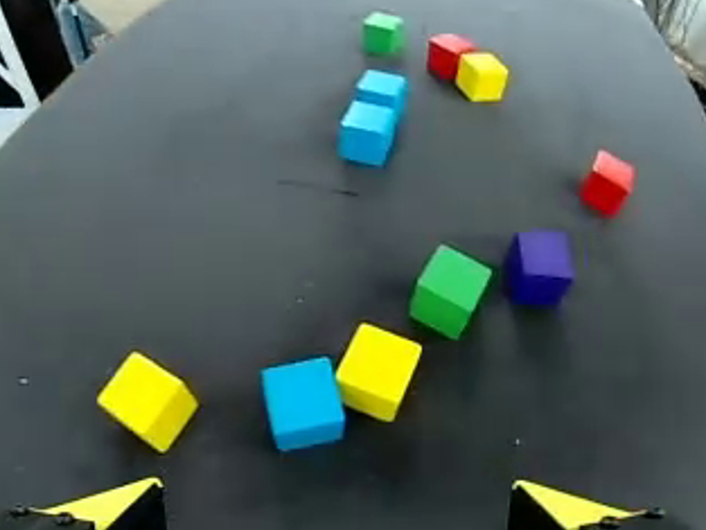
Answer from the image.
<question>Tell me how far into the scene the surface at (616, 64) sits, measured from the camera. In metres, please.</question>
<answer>0.462</answer>
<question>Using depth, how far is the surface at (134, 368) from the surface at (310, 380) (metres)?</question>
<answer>0.081</answer>
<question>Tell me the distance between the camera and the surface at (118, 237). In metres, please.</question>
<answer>0.279</answer>
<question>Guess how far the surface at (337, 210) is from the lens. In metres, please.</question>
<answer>0.296</answer>
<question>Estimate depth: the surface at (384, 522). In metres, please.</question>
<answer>0.188</answer>
